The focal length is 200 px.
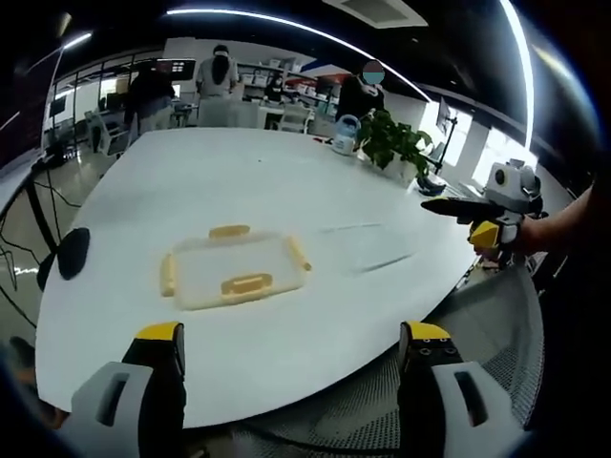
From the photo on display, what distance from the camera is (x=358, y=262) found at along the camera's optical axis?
1.066ft

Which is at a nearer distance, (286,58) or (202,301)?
(202,301)

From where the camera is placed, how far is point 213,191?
0.40 meters

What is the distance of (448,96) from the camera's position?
3.73 meters

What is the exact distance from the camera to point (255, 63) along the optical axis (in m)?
3.71

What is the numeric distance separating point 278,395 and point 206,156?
63.4cm

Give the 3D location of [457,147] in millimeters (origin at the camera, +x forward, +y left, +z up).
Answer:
(4102, -4450, 2389)

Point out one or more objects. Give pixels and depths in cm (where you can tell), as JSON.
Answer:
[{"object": "clear plastic food container", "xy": [237, 270]}, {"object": "white table", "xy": [286, 190], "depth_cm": 47.7}]

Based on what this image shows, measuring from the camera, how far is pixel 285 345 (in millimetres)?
188

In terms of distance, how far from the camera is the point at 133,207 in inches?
11.48

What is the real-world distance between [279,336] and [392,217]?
43.7cm

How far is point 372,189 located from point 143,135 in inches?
44.20

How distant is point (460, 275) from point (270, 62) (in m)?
5.82

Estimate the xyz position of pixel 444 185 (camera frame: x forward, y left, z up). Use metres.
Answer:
(0.869, -0.767, 0.245)

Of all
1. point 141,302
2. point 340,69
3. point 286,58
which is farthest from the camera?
point 340,69

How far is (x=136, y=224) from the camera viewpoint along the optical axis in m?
0.26

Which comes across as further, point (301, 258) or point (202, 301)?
point (301, 258)

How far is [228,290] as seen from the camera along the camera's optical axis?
21.1cm
